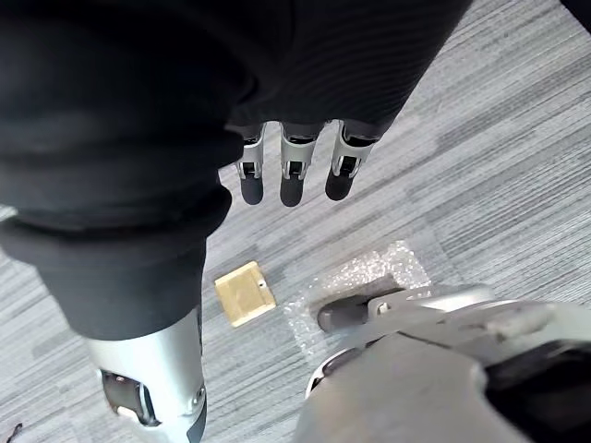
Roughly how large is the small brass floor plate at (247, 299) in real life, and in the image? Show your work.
Actual size ≈ 11.2 cm
Edges: (233, 271), (256, 317)
Size in the image = √((256 - 233)² + (317 - 271)²) = 51 px
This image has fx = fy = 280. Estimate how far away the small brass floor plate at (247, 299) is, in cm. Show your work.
Distance from the camera = focal length × actual size / size in the image = 280 × 11.2 / 51 = 61.5 cm
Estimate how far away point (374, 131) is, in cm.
11.1
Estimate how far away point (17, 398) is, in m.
0.709
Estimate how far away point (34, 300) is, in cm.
72.3
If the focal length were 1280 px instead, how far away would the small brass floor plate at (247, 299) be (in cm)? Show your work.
Distance from the camera = focal length × actual size / size in the image = 1280 × 11.2 / 51 = 281.1 cm
